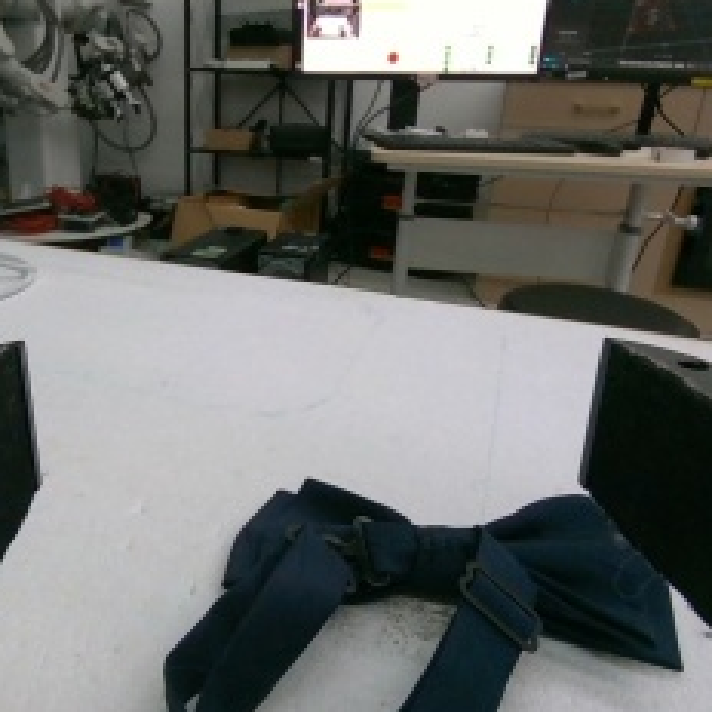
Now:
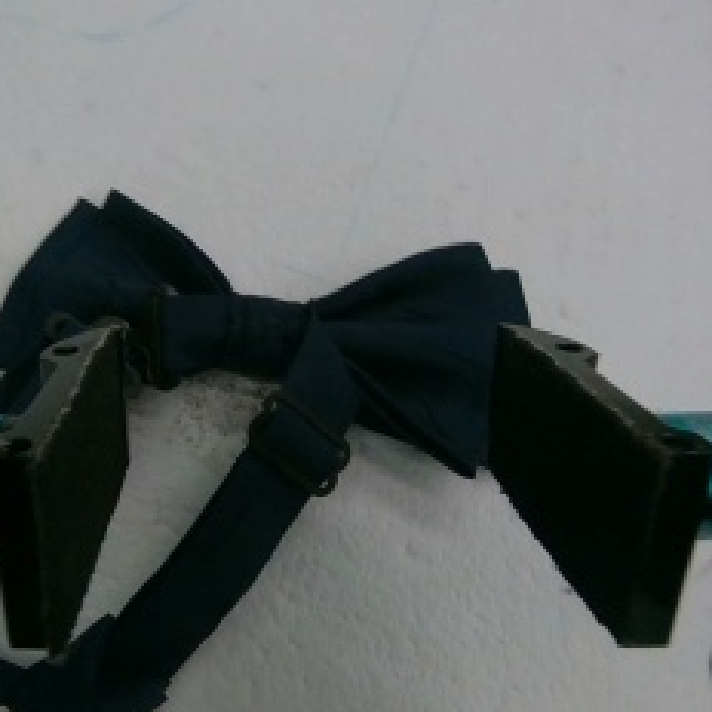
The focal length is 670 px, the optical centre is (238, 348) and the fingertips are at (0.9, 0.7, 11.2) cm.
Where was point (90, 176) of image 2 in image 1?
[279, 483]
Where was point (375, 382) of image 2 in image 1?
[548, 578]
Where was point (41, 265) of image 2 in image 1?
[257, 525]
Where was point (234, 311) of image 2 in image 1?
[420, 532]
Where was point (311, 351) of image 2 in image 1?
[489, 546]
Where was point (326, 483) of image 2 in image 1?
[530, 642]
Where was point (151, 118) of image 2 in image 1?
[317, 453]
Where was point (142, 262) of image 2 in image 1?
[337, 521]
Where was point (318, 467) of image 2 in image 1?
[521, 624]
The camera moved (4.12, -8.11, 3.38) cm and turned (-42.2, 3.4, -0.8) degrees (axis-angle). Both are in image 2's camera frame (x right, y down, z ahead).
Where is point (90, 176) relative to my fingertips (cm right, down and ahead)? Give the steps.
In image 1: (279, 483)
Lens distortion: small
Without the rotation = (279, 483) rotated by (42.2, -3.4, 0.8) degrees = (242, -51)
Disparity in y = -51 - 176 = -227 px
Pixels from centre = -51 - 348 = -399 px
Depth = (focal length * move down - pixels from centre * move ahead) / disparity = (670 * (-8.11) - (-399) * 3.38) / (-227) = (-5433.7 - (-1348.62)) / (-227) = -4085.08 / (-227) = 18.0 cm
Right of the camera = (x - centre x) * depth / focal length = (90 - 238) * 18.0 / 670 = -4.0 cm
Down from the camera = (y - centre y) * depth / focal length = (176 - 348) * 18.0 / 670 = -4.6 cm
Offset = (right, down, depth) - fingertips = (-4.0, -4.6, 18.0) - (0.9, 0.7, 11.2) = (-4.9, -5.3, 6.8) cm
Between the fingers? no
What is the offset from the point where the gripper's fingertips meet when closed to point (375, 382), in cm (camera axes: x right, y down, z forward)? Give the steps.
In image 1: (548, 578)
Lens distortion: small
Without the rotation = (548, 578) rotated by (42.2, -3.4, 0.8) degrees = (508, 65)
Disparity in y = 65 - 382 = -317 px
Pixels from centre = 65 - 348 = -283 px
Depth = (focal length * move down - pixels from centre * move ahead) / disparity = (670 * (-8.11) - (-283) * 3.38) / (-317) = (-5433.7 - (-956.54)) / (-317) = -4477.16 / (-317) = 14.1 cm
Right of the camera = (x - centre x) * depth / focal length = (375 - 238) * 14.1 / 670 = 2.9 cm
Down from the camera = (y - centre y) * depth / focal length = (382 - 348) * 14.1 / 670 = 0.7 cm
Offset = (right, down, depth) - fingertips = (2.9, 0.7, 14.1) - (0.9, 0.7, 11.2) = (2.0, 0.0, 2.9) cm
Between the fingers? no
